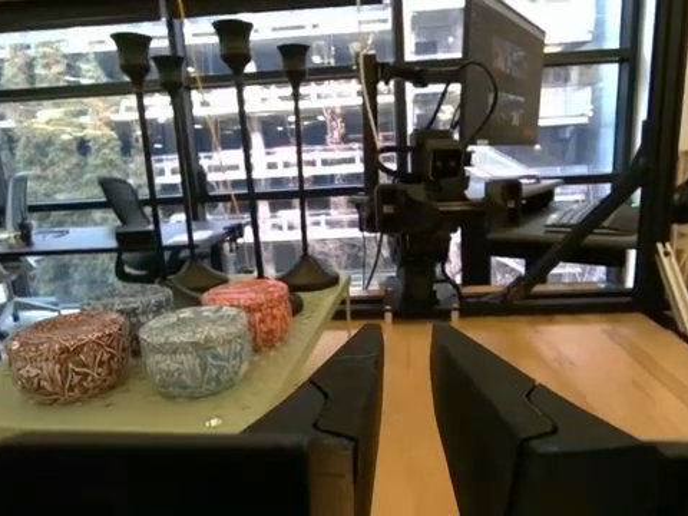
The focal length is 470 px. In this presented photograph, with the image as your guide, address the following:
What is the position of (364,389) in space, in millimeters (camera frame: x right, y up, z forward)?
(3, -20, 72)

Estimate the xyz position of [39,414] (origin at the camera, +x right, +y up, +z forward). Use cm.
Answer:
(-16.7, -8.6, 25.7)

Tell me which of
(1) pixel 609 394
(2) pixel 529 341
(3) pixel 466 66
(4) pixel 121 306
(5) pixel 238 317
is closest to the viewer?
(5) pixel 238 317

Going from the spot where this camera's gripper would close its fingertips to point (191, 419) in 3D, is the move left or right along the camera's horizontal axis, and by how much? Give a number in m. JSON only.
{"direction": "left", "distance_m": 0.094}

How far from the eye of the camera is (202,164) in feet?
11.652

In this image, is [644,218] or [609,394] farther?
[644,218]

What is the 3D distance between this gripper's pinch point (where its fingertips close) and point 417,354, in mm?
533

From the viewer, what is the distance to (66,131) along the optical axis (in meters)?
3.478

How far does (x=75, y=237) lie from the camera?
2.289 metres

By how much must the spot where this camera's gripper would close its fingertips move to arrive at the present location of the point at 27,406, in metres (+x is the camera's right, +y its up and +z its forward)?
(-0.194, -0.064, 0.159)

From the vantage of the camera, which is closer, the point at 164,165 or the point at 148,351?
the point at 148,351

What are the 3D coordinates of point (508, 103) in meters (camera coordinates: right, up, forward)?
(0.463, 0.434, 1.291)

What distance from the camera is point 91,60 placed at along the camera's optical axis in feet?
11.069

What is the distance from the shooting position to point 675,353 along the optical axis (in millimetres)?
578

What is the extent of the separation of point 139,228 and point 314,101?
183.3 cm

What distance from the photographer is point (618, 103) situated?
3113mm

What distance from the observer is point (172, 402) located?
260 millimetres

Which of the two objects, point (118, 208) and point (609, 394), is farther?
point (118, 208)

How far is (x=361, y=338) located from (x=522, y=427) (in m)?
0.041

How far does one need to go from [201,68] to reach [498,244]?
9.910ft

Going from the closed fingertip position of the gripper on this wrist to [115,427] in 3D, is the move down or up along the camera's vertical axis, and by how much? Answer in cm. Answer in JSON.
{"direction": "down", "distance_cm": 6.7}

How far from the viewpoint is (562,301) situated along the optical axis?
74.3cm

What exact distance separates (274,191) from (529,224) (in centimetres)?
268.5

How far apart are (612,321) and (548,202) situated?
0.851 metres

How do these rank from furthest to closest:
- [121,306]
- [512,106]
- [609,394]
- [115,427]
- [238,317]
[512,106] > [609,394] > [121,306] > [238,317] > [115,427]

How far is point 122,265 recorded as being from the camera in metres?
2.842

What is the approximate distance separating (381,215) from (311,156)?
2.987m
